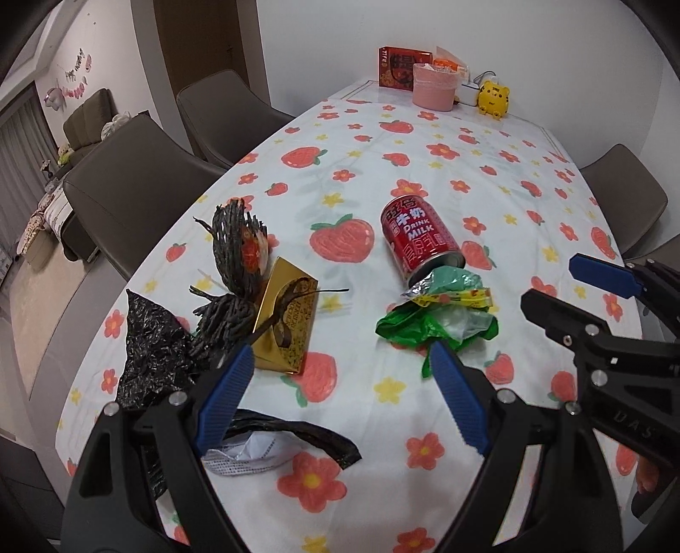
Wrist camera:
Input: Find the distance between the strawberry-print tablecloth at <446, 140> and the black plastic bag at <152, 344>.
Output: 62.0 centimetres
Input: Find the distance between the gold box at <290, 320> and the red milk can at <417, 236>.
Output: 13.8 centimetres
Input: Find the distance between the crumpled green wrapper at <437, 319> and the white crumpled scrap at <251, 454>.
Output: 17.9 centimetres
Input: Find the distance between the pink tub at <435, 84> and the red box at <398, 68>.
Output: 24.4 centimetres
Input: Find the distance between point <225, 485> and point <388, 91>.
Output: 102.7 centimetres
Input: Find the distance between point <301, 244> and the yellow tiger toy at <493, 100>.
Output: 80.7 centimetres
